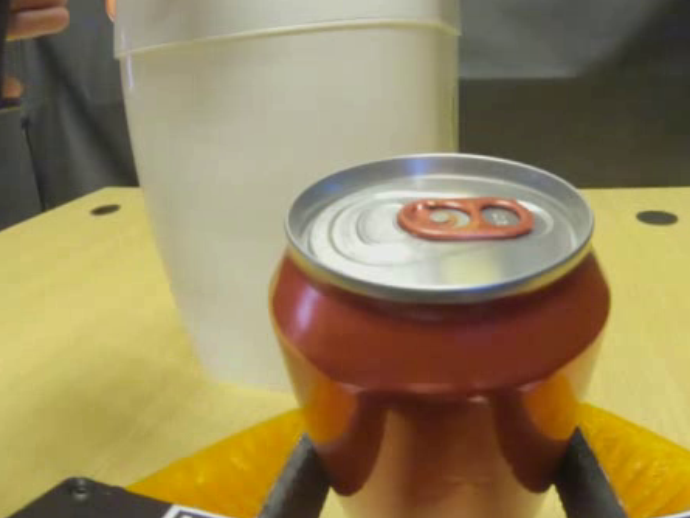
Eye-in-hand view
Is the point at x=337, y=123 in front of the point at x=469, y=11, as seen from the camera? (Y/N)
Y.
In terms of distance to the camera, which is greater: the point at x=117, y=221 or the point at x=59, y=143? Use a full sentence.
Ranking the point at x=117, y=221 and the point at x=59, y=143 by depth, the farther comes out as the point at x=59, y=143.
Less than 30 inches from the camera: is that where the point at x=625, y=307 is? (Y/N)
Y.
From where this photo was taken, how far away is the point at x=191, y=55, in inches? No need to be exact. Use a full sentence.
The z-distance from the camera to the point at x=191, y=55 is 9 inches.
